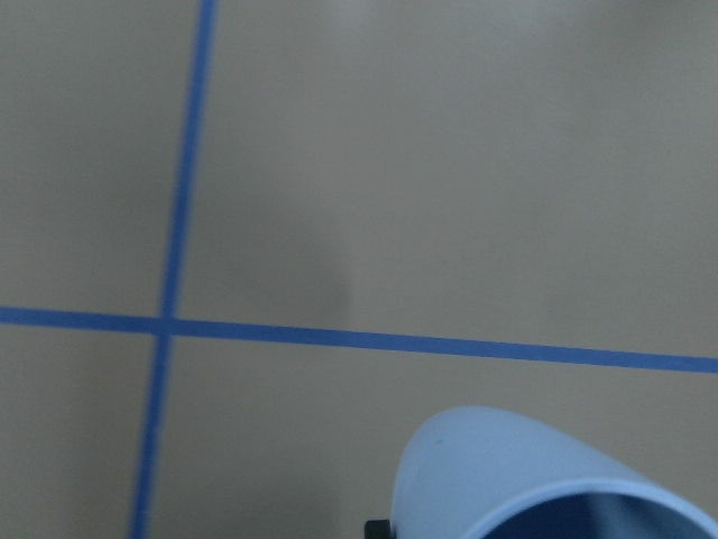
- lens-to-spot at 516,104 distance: 341 mm
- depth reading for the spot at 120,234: 314 mm
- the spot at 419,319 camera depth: 330 mm
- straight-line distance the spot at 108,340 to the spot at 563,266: 287 mm
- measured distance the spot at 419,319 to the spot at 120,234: 190 mm
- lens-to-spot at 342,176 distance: 328 mm
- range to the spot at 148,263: 314 mm
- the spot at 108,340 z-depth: 308 mm
